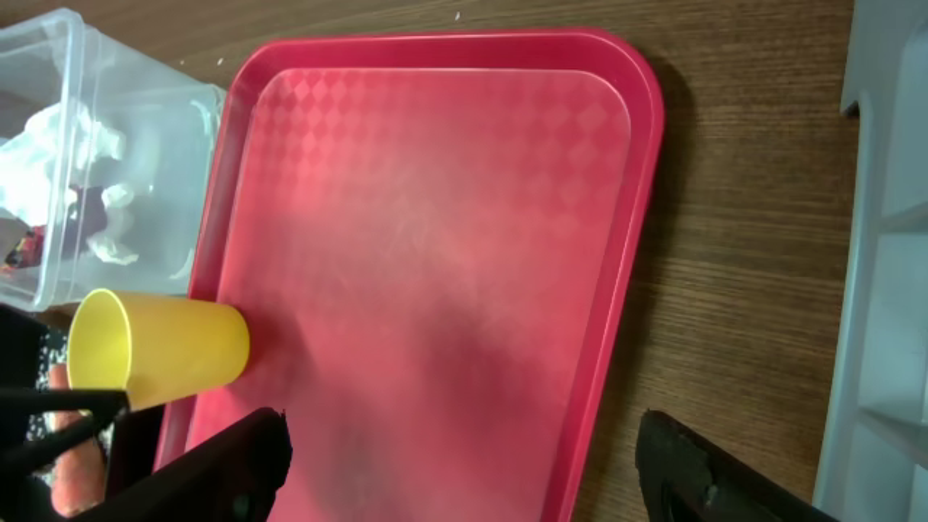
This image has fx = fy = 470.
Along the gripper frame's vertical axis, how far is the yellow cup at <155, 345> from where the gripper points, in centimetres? down by 8.2 cm
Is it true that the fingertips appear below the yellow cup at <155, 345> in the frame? yes
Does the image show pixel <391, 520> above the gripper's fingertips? no
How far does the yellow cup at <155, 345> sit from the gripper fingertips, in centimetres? 24.0 cm
